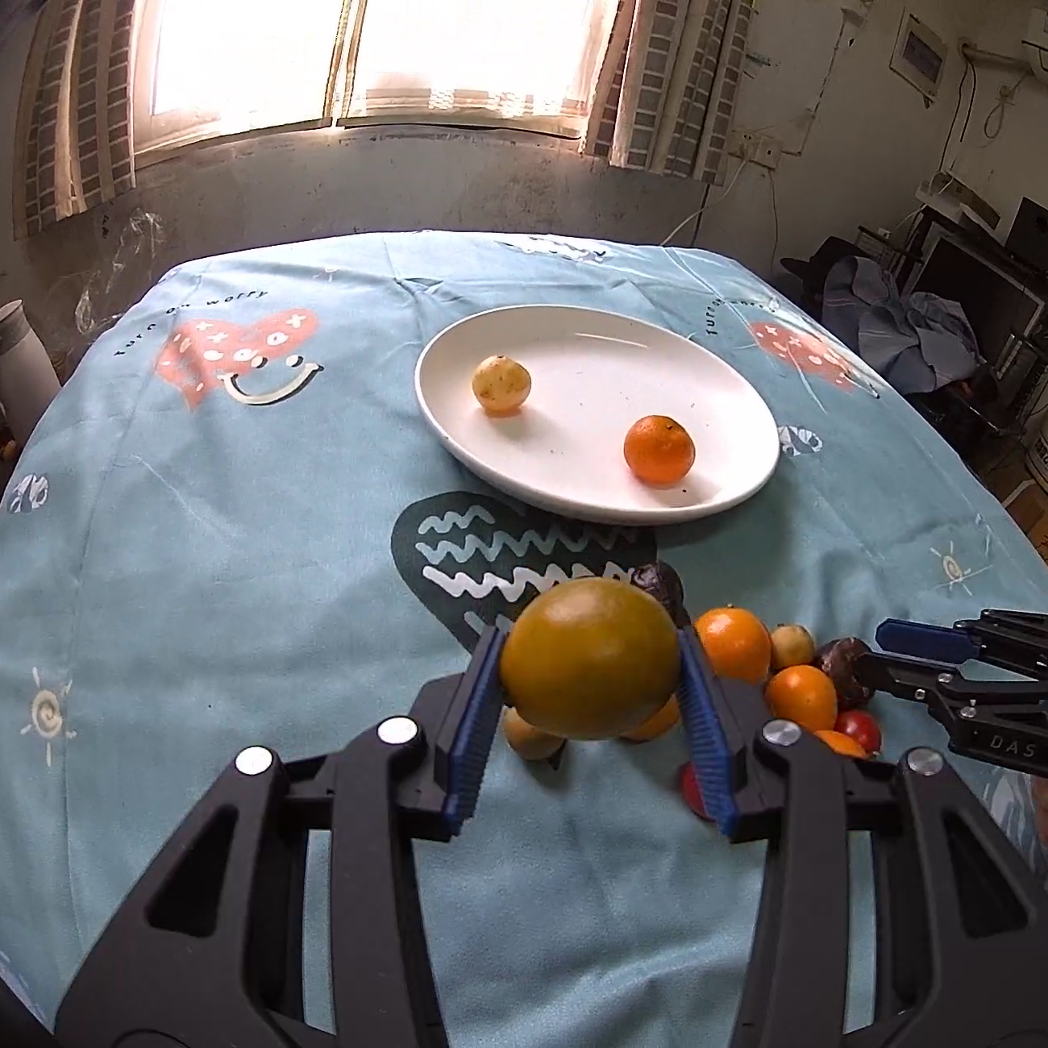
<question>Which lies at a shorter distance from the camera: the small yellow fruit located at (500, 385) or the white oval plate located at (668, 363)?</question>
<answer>small yellow fruit</answer>
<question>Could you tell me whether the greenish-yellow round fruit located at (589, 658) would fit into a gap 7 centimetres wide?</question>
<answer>yep</answer>
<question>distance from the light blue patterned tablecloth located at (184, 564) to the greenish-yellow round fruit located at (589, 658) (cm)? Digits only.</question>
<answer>22.8</answer>
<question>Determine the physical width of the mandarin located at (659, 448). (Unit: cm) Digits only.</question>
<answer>4.4</answer>
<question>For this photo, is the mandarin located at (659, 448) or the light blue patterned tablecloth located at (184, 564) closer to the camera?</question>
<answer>light blue patterned tablecloth</answer>
